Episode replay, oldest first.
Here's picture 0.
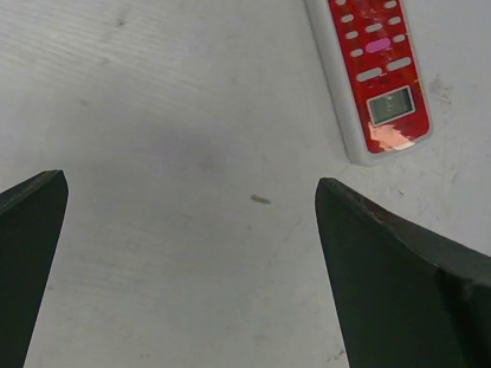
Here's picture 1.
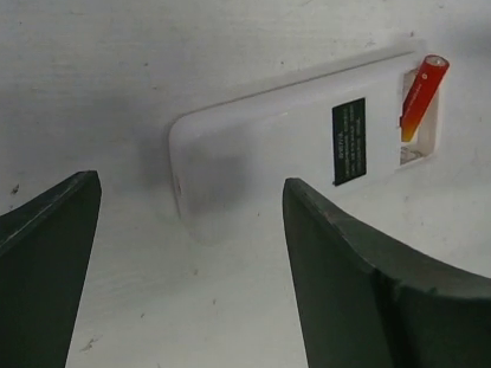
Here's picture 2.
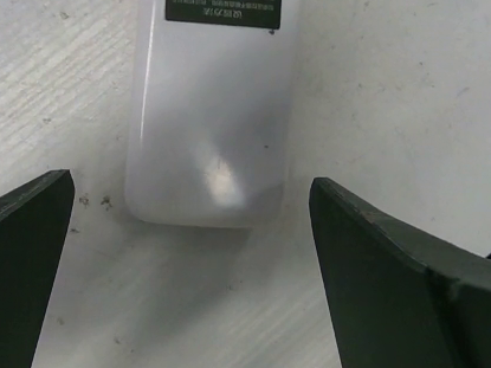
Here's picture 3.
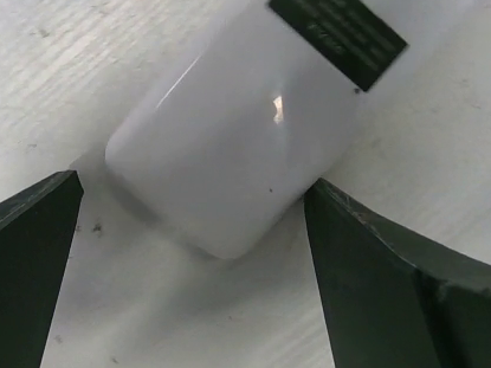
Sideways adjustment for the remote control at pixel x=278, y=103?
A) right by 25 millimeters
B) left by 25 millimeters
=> A) right by 25 millimeters
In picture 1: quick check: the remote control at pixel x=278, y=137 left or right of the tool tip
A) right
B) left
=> A) right
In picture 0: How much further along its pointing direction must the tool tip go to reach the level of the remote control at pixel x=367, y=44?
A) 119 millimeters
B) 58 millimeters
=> A) 119 millimeters
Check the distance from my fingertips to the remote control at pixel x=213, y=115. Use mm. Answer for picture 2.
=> 24 millimeters
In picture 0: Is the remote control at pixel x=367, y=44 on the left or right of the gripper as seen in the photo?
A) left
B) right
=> B) right
